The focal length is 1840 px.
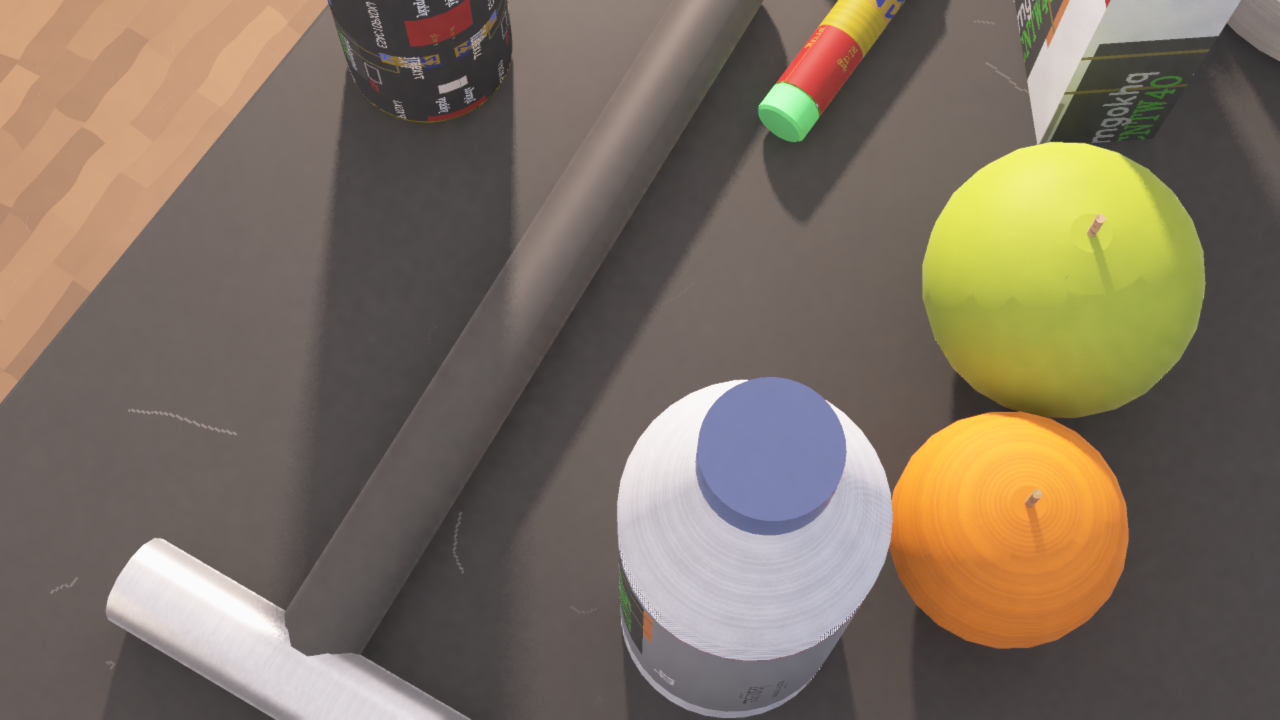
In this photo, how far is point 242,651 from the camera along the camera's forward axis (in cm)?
50.7

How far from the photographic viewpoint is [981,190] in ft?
1.688

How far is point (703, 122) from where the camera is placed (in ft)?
1.924

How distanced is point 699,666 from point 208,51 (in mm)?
1144

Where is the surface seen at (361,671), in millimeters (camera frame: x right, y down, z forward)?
(-77, 86, 509)

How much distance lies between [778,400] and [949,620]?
0.153 meters

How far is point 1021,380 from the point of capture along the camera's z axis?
1.669 feet

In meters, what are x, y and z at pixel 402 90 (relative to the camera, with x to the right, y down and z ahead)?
(-0.072, -0.082, 0.561)

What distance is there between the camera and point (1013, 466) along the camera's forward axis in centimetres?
49.0

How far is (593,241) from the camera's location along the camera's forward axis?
1.804 ft

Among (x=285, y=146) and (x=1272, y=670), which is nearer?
(x=1272, y=670)

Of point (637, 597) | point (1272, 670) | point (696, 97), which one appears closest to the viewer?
point (637, 597)

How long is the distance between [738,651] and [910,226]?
20.2cm

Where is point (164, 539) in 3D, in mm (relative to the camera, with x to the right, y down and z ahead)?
(-140, 53, 544)

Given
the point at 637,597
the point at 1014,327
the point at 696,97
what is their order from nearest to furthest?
the point at 637,597
the point at 1014,327
the point at 696,97

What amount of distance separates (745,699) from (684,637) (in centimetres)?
7.5

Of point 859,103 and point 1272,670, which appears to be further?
point 859,103

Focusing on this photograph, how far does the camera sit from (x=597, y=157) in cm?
55.5

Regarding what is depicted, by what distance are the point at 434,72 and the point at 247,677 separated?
0.606ft

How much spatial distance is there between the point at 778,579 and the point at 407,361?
200 mm

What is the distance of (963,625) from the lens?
49.9 cm

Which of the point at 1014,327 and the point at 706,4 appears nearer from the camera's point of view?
the point at 1014,327

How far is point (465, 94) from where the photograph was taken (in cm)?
57.0
